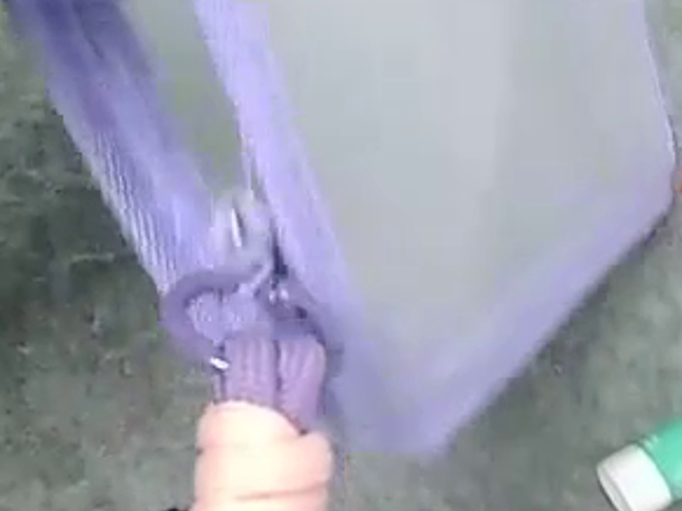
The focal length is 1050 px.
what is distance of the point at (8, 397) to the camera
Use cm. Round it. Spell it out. twenty-eight centimetres
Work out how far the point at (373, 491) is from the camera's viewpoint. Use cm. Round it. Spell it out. thirty centimetres
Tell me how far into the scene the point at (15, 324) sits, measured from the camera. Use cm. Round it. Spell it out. twenty-eight centimetres
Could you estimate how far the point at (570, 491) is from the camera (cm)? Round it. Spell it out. thirty-one centimetres
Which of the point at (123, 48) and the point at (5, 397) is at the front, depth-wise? the point at (123, 48)
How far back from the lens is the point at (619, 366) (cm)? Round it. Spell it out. thirty-two centimetres
